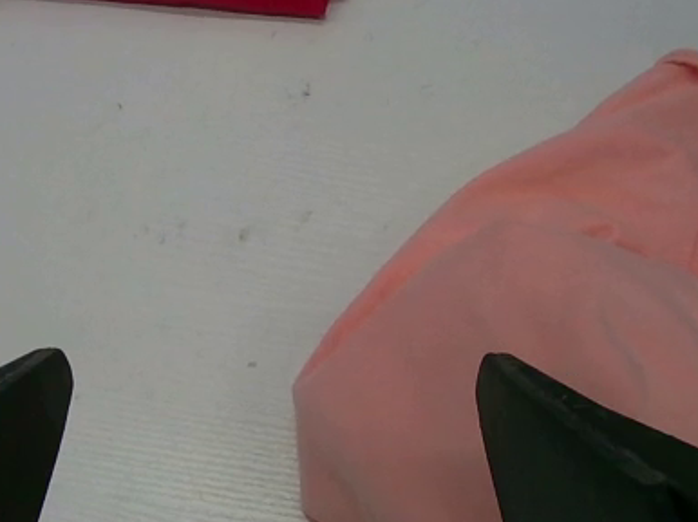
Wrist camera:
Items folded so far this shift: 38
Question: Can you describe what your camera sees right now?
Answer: I'm looking down at a pale surface with a few small dark marks on it. A piece of pink fabric covers much of the right side, and part of something red shows at the top edge. My two dark gripper fingers reach in from the lower left and lower right.

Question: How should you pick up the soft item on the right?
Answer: Pinch a fold or an edge of it gently between your fingers and lift slowly so it doesn't slip.

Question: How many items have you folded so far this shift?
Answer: 38 items

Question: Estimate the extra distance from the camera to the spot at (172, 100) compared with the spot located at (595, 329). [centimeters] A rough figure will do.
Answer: 16 cm

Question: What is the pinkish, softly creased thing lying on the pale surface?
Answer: It's a piece of fabric, possibly a garment or a cloth.

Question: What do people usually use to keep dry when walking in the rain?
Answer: An umbrella or a raincoat

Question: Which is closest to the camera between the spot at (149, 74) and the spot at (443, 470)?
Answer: the spot at (443, 470)

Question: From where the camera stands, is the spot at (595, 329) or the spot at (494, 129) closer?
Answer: the spot at (595, 329)

